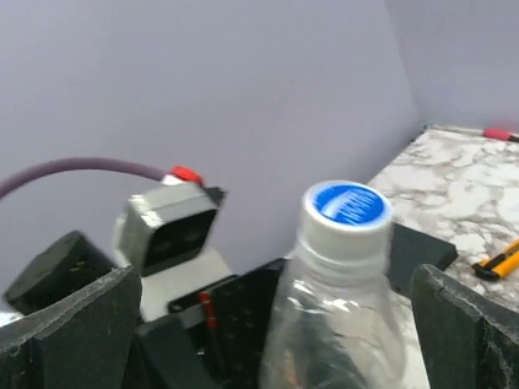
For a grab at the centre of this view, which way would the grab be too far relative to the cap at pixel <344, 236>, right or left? Left
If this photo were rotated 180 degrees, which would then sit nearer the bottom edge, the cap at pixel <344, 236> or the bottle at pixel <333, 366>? The cap
